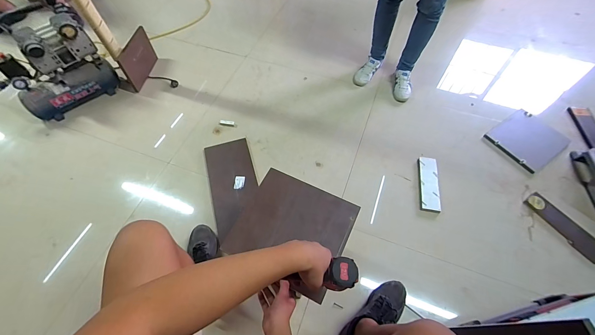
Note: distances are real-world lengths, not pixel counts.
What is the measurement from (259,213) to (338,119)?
78.2 centimetres

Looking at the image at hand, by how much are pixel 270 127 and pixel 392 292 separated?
0.896m

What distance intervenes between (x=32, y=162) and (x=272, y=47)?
1.381 meters

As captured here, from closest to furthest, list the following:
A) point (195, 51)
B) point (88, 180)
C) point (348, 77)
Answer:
point (88, 180) → point (348, 77) → point (195, 51)

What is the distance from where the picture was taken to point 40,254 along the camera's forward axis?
1084 millimetres

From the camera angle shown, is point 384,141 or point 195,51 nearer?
point 384,141

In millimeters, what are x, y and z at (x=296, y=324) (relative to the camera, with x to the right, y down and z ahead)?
(-4, 549, 963)

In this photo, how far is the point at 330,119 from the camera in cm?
140.9

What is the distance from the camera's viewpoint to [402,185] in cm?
124.3

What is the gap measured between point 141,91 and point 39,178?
24.46 inches

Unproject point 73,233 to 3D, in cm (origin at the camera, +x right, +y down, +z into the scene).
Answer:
(-91.3, 26.8, 111.8)

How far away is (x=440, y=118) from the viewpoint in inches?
58.03

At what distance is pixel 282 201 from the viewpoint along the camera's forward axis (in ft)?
2.640

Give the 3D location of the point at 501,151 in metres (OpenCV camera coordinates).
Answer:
(0.963, -0.075, 1.294)

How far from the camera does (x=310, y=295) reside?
694mm

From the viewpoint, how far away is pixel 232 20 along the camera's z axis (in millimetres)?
1890

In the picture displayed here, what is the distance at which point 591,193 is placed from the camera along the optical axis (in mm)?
1231

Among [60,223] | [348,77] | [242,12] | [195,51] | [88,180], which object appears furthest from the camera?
[242,12]

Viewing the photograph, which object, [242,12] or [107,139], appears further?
[242,12]

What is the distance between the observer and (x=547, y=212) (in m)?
1.309

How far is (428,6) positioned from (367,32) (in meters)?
0.620

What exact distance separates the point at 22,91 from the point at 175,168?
787 millimetres

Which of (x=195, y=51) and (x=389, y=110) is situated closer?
(x=389, y=110)
